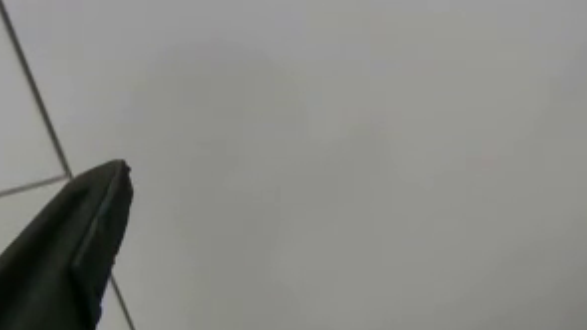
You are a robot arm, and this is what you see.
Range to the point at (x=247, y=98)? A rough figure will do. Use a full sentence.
The camera sees the point at (x=247, y=98) at a depth of 32 centimeters.
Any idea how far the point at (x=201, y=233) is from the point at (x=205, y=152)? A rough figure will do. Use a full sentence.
Going straight from the point at (x=201, y=233) to the point at (x=205, y=152) covers 5 centimeters.
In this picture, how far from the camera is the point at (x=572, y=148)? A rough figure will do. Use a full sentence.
The distance between the lens and the point at (x=572, y=148) is 43 centimeters.
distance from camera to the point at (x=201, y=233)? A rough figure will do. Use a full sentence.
The camera sees the point at (x=201, y=233) at a depth of 36 centimeters.
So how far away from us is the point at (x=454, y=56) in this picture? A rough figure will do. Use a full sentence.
Along the camera's viewing axis, the point at (x=454, y=56) is 35 centimeters out.
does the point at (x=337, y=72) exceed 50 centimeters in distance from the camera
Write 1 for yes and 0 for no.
0
